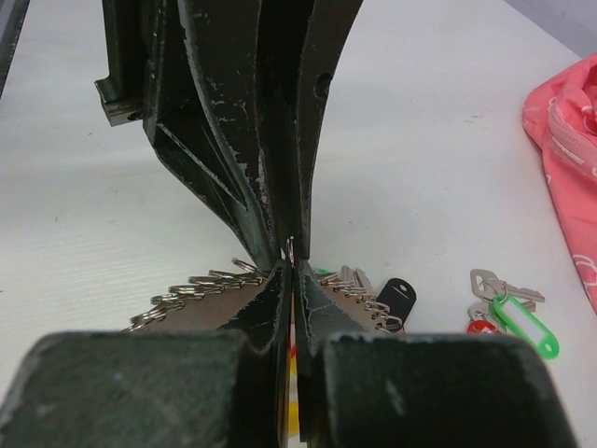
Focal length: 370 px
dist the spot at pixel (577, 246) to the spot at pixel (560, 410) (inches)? About 12.4 in.
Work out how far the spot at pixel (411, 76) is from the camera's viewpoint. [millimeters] Its depth is about 421 mm.
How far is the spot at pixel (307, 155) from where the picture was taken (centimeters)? 13.6 cm.
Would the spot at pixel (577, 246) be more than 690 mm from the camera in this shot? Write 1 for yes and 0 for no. 0
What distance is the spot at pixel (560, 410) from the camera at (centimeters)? It's roughly 3.0 cm from the lens.
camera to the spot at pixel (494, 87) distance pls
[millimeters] The depth is 426 mm.
